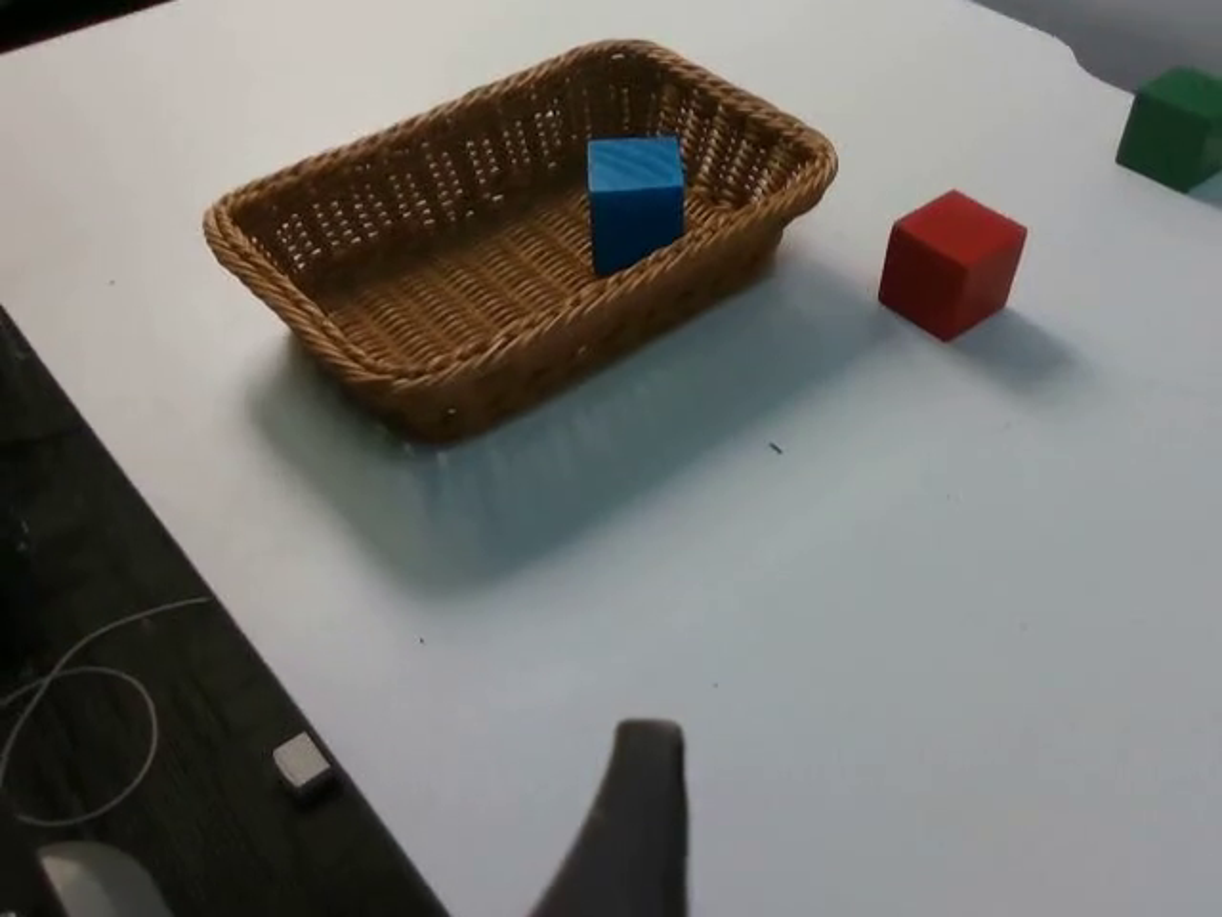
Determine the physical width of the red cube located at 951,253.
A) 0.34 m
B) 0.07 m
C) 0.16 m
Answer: B
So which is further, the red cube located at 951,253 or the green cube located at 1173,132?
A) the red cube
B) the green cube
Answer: B
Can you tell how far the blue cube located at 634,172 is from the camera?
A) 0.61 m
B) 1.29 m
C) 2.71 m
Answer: A
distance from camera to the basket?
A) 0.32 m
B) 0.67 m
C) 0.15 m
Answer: B
